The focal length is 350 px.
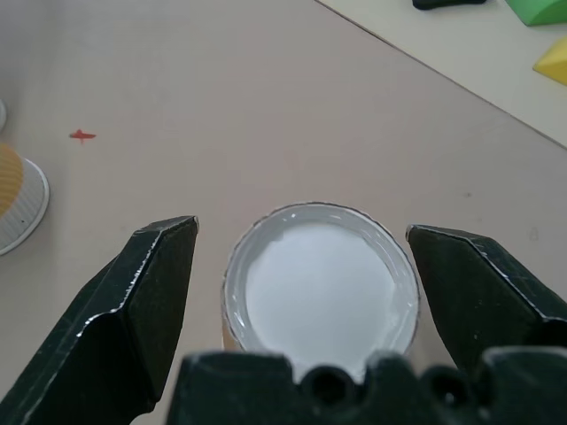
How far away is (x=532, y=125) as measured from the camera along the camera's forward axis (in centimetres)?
23.6

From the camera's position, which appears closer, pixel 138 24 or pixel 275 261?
pixel 275 261

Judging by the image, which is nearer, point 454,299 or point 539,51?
point 454,299

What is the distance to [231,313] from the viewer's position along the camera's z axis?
83mm

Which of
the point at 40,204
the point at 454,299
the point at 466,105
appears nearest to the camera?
the point at 454,299

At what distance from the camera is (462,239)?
7.9 centimetres

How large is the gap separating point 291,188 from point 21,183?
0.144 metres

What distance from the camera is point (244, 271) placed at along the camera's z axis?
0.301ft

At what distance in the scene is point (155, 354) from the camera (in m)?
0.067

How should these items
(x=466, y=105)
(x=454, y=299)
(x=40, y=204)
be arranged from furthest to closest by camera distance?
(x=466, y=105) > (x=40, y=204) > (x=454, y=299)

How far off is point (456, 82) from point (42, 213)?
0.286 meters

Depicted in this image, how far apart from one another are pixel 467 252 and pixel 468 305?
11 mm

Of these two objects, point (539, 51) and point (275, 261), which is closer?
point (275, 261)

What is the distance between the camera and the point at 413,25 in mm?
294

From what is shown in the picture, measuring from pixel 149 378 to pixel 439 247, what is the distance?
0.071 meters

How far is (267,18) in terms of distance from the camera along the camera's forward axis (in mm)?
296

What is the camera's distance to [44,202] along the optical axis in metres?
0.196

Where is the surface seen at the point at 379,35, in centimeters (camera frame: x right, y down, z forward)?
(7.9, -14.2, 28.6)

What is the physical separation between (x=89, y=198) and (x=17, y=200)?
1.35 inches

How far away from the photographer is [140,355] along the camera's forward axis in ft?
0.203

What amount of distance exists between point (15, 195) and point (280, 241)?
6.22 inches

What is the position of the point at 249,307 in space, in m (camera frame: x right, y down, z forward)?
(-0.008, 0.024, 0.086)

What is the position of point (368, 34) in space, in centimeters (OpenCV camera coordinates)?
(7.0, -14.4, 28.7)
